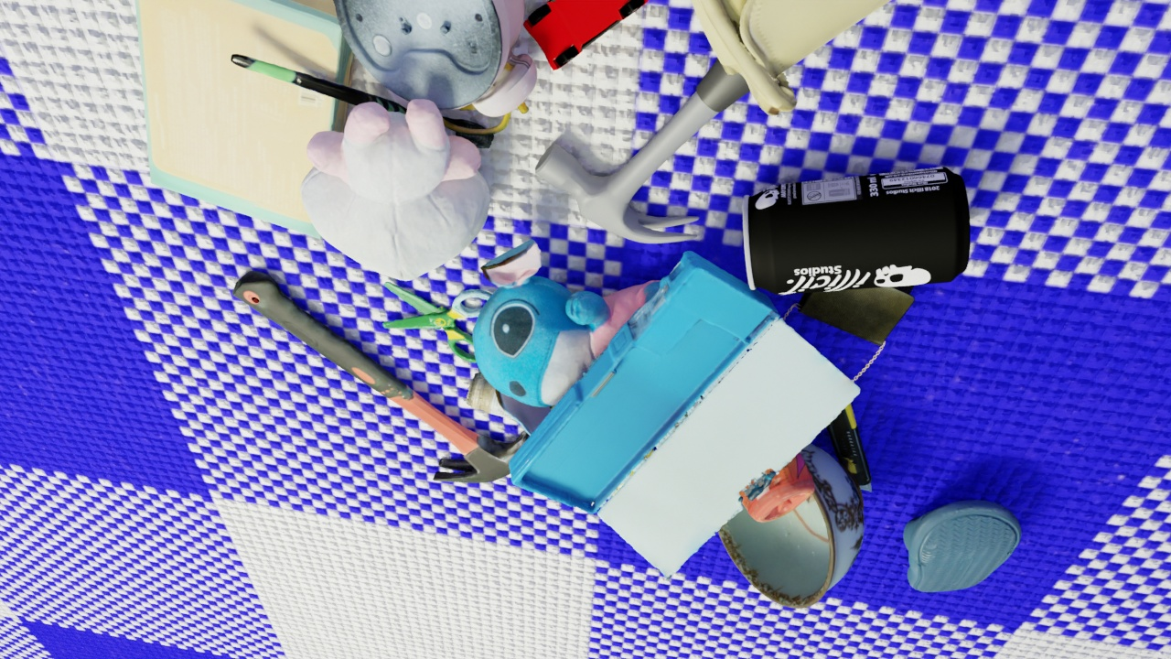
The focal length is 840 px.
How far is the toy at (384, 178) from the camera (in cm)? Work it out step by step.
Edge pixels: (300, 189), (489, 189)
Physical size ≈ 13.5 cm
Size in the image = 489 - 300 = 189 px
Depth = focal length * physical size / size in the image = 840 * 13.5 / 189 = 60.0 cm
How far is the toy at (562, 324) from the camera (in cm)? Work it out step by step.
Edge pixels: (657, 281), (527, 433)
Physical size ≈ 16.8 cm
Size in the image = sqrt((657 - 527)^2 + (433 - 281)^2) = 200 px
Depth = focal length * physical size / size in the image = 840 * 16.8 / 200 = 70.6 cm
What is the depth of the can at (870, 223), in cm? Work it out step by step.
Edge pixels: (744, 245), (969, 222)
Physical size ≈ 16.2 cm
Size in the image = sqrt((969 - 744)^2 + (245 - 222)^2) = 226 px
Depth = focal length * physical size / size in the image = 840 * 16.2 / 226 = 60.2 cm
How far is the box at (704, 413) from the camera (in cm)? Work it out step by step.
Edge pixels: (766, 300), (587, 512)
Physical size ≈ 22.5 cm
Size in the image = sqrt((766 - 587)^2 + (512 - 300)^2) = 277 px
Depth = focal length * physical size / size in the image = 840 * 22.5 / 277 = 68.2 cm
